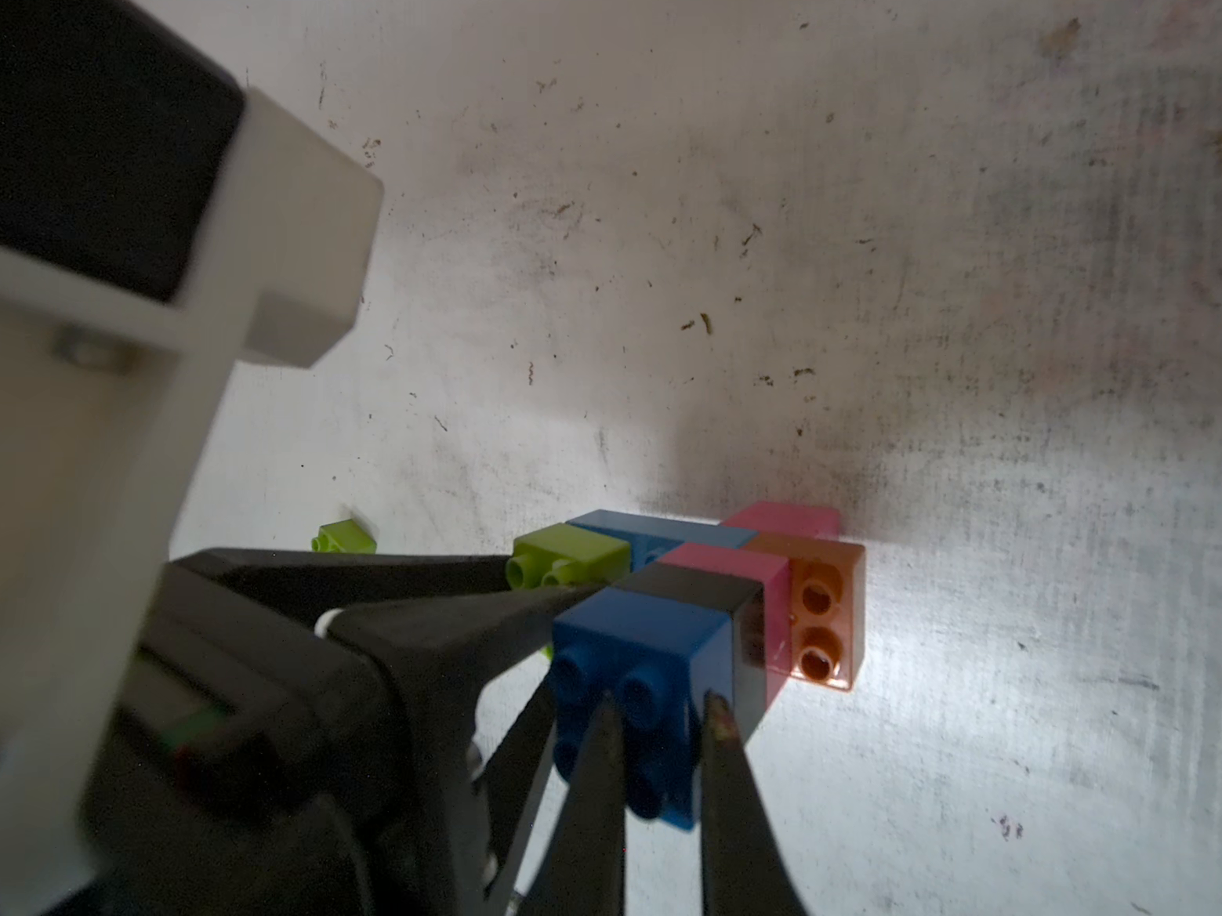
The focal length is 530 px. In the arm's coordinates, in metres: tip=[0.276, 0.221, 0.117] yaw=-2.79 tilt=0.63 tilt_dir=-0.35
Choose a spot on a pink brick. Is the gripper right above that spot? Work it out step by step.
Pink brick: at (764, 568)
Spot straight below the gripper: (667, 735)
Offset right in the picture ~ 0.002 m
Offset up in the picture ~ 0.016 m
Picture right, in the arm's axes = (cos(yaw), sin(yaw)) = (cos(-2.79), sin(-2.79)) = (-0.939, -0.344)
Picture up, in the arm's axes = (-sin(yaw), cos(yaw)) = (0.344, -0.939)
Move = offset right * picture right + offset up * picture up = 0.002 * (-0.939, -0.344) + 0.016 * (0.344, -0.939) = (0.004, -0.016) m
Target = tip + move = (0.276, 0.221) + (0.004, -0.016) = (0.280, 0.205) m
Length of the move = sqrt(0.004**2 + (-0.016)**2) = 0.016 m
Lined up (within 0.02 m)? 0.016 < 0.02, so yes
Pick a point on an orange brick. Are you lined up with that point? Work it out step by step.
Orange brick: at (827, 597)
Spot straight below the gripper: (667, 735)
Offset right in the picture ~ 0.014 m
Offset up in the picture ~ 0.007 m
Picture right, in the arm's axes = (cos(yaw), sin(yaw)) = (cos(-2.79), sin(-2.79)) = (-0.939, -0.344)
Picture up, in the arm's axes = (-sin(yaw), cos(yaw)) = (0.344, -0.939)
Move = offset right * picture right + offset up * picture up = 0.014 * (-0.939, -0.344) + 0.007 * (0.344, -0.939) = (-0.011, -0.011) m
Target = tip + move = (0.276, 0.221) + (-0.011, -0.011) = (0.265, 0.210) m
Length of the move = sqrt((-0.011)**2 + (-0.011)**2) = 0.016 m
Lined up (within 0.02 m)? 0.016 < 0.02, so yes
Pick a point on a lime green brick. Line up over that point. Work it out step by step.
Lime green brick: at (560, 555)
Spot straight below the gripper: (667, 735)
Offset right in the picture ~ -0.065 m
Offset up in the picture ~ 0.009 m
Picture right, in the arm's axes = (cos(yaw), sin(yaw)) = (cos(-2.79), sin(-2.79)) = (-0.939, -0.344)
Picture up, in the arm's axes = (-sin(yaw), cos(yaw)) = (0.344, -0.939)
Move = offset right * picture right + offset up * picture up = -0.065 * (-0.939, -0.344) + 0.009 * (0.344, -0.939) = (0.064, 0.014) m
Target = tip + move = (0.276, 0.221) + (0.064, 0.014) = (0.340, 0.235) m
Length of the move = sqrt(0.064**2 + 0.014**2) = 0.066 m
Already lined up (within 0.02 m)? 0.066 >= 0.02, so no
